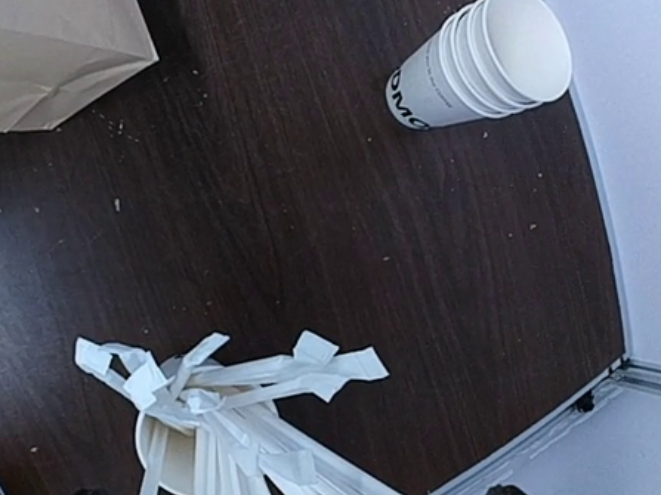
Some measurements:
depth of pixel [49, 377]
13.3 in or so.

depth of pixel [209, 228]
15.3 in or so.

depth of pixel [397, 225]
17.8 in or so.

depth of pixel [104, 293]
14.0 in or so.

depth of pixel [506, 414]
20.0 in or so.

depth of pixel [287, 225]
16.2 in or so.

